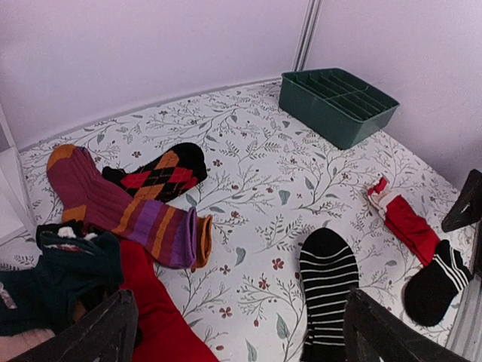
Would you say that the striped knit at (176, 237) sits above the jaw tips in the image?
yes
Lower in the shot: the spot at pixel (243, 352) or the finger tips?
the spot at pixel (243, 352)
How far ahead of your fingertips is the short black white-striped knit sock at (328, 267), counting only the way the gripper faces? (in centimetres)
16.2 cm
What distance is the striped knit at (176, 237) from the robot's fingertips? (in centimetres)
22.7 cm
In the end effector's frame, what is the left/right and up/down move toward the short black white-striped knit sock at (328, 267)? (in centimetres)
11.4 cm to the right, 14.7 cm down
